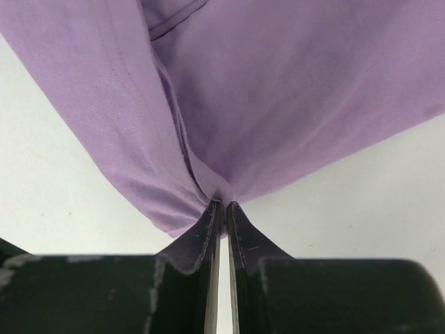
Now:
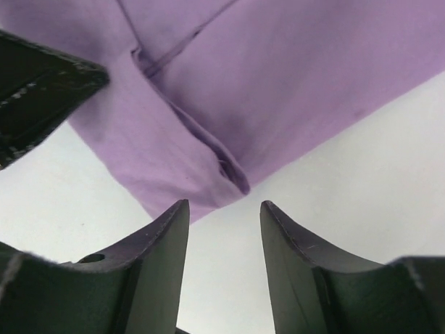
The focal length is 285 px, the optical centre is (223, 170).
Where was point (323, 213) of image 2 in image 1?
[360, 226]
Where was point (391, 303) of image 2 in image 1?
on the gripper
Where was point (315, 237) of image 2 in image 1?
on the gripper
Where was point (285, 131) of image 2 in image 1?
[332, 125]
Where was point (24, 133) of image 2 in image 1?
moved
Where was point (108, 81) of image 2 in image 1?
moved
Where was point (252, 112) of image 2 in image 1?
[291, 97]
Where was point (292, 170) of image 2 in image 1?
[331, 173]
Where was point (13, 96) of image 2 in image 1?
moved
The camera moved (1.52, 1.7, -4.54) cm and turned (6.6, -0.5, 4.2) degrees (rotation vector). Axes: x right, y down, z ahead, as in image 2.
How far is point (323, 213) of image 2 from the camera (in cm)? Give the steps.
Same point in image 1: (360, 226)
Lens distortion: small
With the camera's turn undone = (360, 226) rotated by (-6.6, 0.5, -4.2) degrees = (372, 251)
Disparity in x = 372 − 323 = 49 px
Pixels from centre = 372 − 223 = 149 px
Depth = (focal length × move right − pixels from centre × move ahead) ÷ disparity = (285 × 1.52 − 149 × (-4.54)) ÷ 49 = (433.2 − (-676.46)) ÷ 49 = 1109.66 ÷ 49 = 22.6 cm
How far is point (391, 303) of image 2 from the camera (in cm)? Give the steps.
Same point in image 1: it moves with the camera, so can't triangulate
Estimated depth ≈ 3.8 cm
